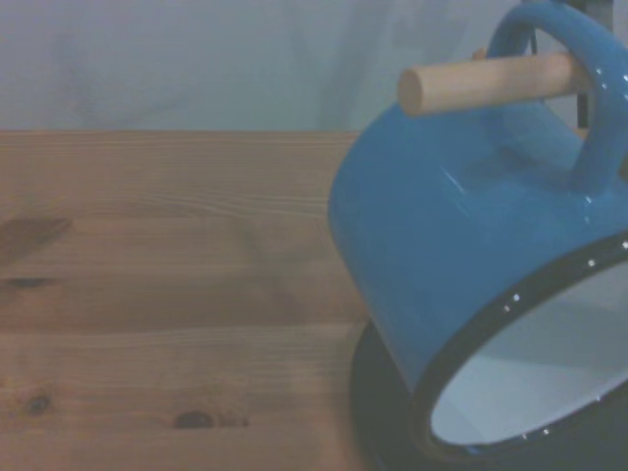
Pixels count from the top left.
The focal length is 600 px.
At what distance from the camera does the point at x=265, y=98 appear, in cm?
~79.7 cm
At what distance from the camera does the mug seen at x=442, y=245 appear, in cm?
~14.5 cm
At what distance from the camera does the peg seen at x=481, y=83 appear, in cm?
~12.3 cm
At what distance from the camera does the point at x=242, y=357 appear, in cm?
~33.0 cm
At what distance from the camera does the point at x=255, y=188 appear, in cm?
~41.1 cm
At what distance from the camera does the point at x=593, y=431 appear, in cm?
~30.8 cm
